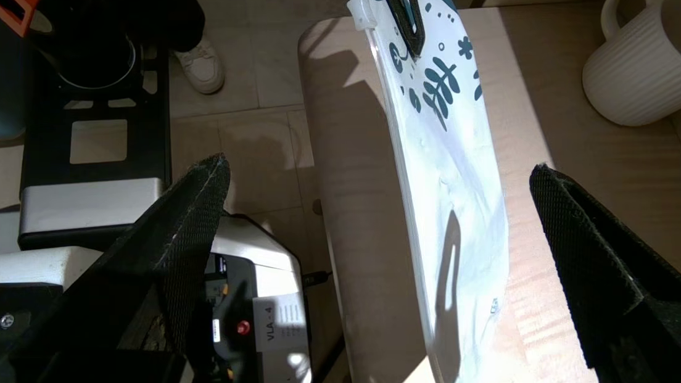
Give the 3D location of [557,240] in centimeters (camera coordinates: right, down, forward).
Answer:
(5.7, 1.3, 10.2)

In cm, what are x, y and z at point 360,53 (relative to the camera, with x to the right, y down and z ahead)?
(2.0, -13.5, 38.3)

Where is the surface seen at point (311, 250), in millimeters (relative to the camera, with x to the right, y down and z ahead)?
(-77, 159, 1086)

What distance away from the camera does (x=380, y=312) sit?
12.55 inches

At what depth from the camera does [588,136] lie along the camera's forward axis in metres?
0.383

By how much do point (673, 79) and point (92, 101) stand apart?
60.4cm

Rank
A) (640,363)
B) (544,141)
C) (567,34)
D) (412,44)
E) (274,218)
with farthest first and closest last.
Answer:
(274,218)
(567,34)
(544,141)
(412,44)
(640,363)

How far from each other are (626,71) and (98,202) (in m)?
0.548

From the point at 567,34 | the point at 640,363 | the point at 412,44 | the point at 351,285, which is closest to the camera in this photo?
the point at 640,363

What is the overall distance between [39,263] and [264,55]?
45.34 inches

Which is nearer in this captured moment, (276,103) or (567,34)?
(567,34)

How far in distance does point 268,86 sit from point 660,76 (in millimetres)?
1059

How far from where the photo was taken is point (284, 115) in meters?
1.204

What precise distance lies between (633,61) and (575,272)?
1.122 ft

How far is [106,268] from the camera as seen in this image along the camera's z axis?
0.074 m

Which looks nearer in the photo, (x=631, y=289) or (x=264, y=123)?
(x=631, y=289)

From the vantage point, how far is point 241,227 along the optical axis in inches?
33.25

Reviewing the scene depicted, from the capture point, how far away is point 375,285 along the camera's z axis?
1.066ft

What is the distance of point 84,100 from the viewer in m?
0.480

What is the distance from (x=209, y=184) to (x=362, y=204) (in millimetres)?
246

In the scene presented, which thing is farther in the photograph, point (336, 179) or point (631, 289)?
point (336, 179)

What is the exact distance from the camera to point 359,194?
34.5 cm

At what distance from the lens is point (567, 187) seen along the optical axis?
0.102m
